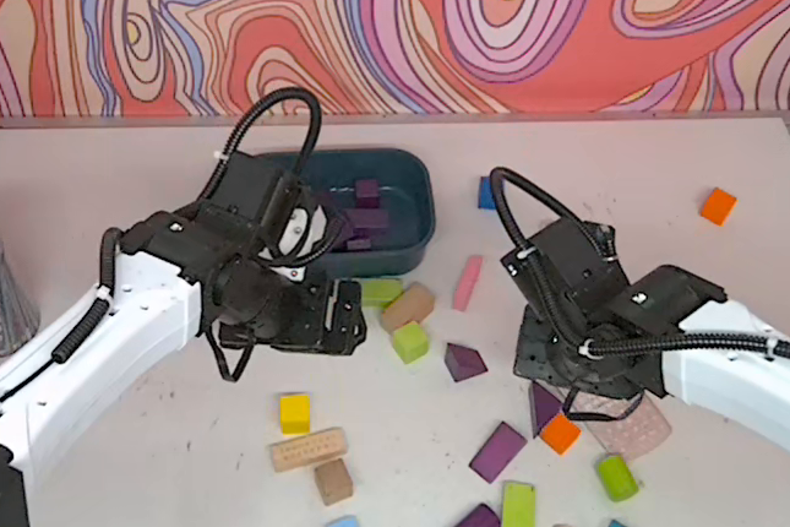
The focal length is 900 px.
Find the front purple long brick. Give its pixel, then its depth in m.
(480, 522), 0.861 m
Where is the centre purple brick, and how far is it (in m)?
(504, 445), 0.926 m
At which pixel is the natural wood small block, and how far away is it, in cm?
(334, 482), 88.4 cm
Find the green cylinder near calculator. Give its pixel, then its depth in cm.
(614, 472), 89.2 cm
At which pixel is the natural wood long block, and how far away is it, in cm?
(327, 444), 92.1 cm
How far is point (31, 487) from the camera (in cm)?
47.6
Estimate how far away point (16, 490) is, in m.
0.441
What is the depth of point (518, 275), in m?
0.700
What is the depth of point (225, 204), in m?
0.683
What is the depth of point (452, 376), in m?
0.981
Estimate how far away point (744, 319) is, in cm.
58.3
